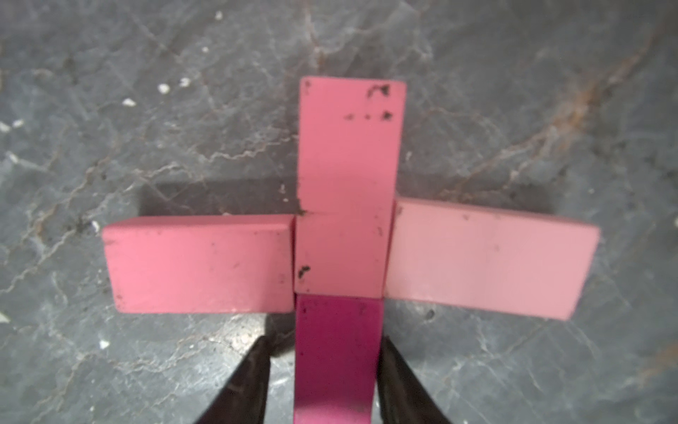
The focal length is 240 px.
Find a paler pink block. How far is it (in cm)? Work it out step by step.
Location: (488, 257)
Edges: (391, 246), (588, 272)
Size in the image = √((588 - 391)² + (272 - 246)²) = 199 px
Physical size ≈ 6.1 cm
Depth = focal length · physical size / size in the image = 240 · 6.1 / 199 = 7.4 cm
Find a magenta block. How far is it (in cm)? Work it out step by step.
Location: (338, 359)
Edges: (295, 359), (377, 361)
Size in the image = √((377 - 295)² + (361 - 359)²) = 82 px
Physical size ≈ 2.7 cm
Depth = focal length · physical size / size in the image = 240 · 2.7 / 82 = 7.9 cm
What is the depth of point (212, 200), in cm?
8.6
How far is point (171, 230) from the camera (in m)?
0.074
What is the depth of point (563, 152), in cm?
7.9
